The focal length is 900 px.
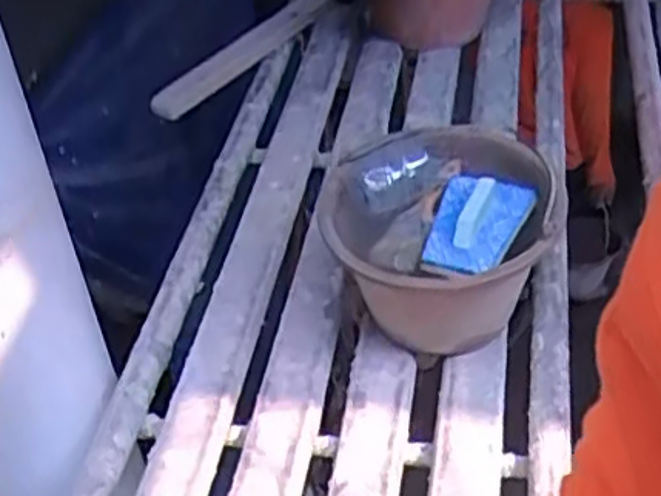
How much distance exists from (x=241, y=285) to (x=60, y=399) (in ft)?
0.775

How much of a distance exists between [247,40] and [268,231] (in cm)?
39.3

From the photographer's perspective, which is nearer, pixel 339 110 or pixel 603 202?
pixel 339 110

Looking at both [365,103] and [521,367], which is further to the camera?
[365,103]

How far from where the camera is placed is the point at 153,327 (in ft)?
3.478

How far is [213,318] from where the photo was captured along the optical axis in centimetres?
104.2

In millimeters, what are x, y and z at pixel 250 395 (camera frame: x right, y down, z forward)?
(-87, 159, 979)

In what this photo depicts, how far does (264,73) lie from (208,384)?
609 mm

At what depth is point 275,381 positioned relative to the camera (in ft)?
3.137

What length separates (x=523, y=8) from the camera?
4.936 ft

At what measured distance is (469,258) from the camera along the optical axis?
2.869ft

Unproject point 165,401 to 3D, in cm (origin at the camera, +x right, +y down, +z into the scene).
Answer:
(-18.1, 16.8, 99.4)

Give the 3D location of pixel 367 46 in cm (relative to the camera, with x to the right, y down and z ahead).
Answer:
(5.9, -31.8, 142.7)

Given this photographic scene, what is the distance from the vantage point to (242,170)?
128.2cm

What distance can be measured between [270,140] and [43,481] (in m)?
0.539

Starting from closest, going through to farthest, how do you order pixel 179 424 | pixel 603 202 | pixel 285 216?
pixel 179 424 → pixel 285 216 → pixel 603 202

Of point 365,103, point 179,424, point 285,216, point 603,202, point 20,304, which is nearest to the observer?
point 20,304

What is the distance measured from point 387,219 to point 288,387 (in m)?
0.204

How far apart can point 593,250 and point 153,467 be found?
217.6 cm

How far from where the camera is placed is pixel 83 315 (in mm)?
978

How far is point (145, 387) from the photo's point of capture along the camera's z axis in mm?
1004

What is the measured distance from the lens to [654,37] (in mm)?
1386

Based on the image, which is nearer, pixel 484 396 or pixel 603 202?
pixel 484 396
